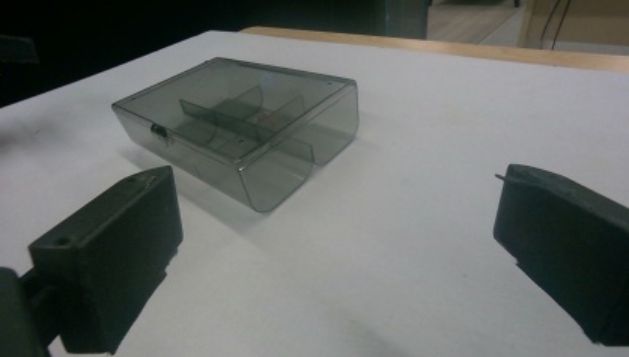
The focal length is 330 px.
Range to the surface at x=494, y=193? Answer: It's 8.2 in away.
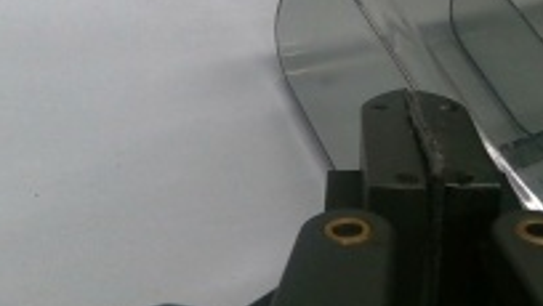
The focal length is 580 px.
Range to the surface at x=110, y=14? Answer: It's 6.3 in away.
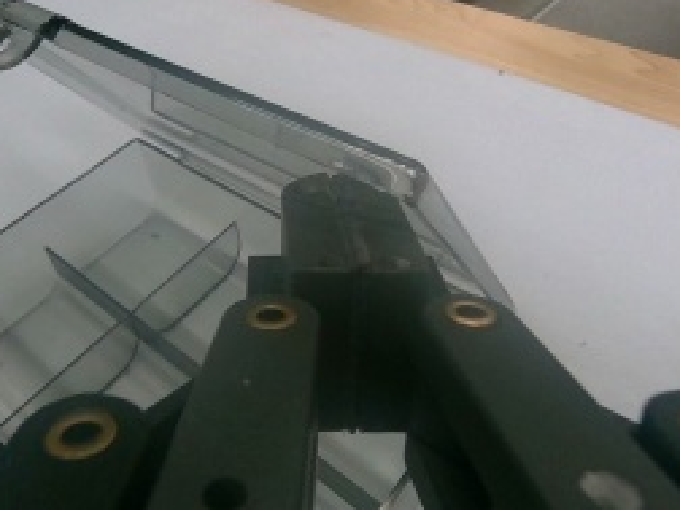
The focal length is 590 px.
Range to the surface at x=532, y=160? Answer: It's 12.0 in away.
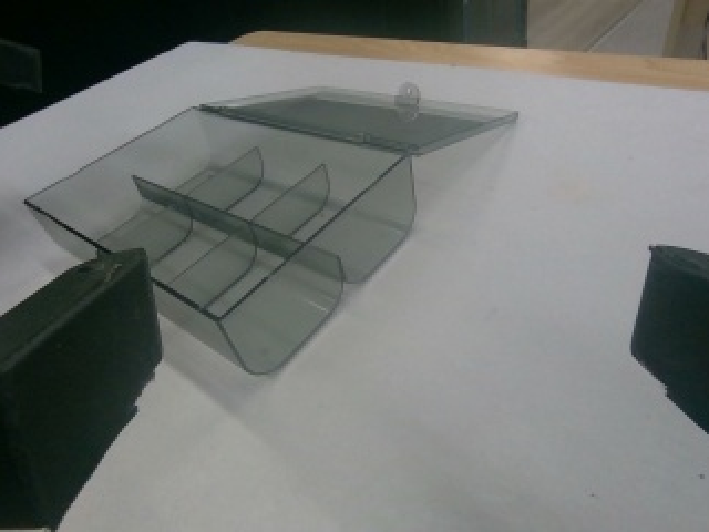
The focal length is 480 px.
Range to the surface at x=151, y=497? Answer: It's 6.7 in away.
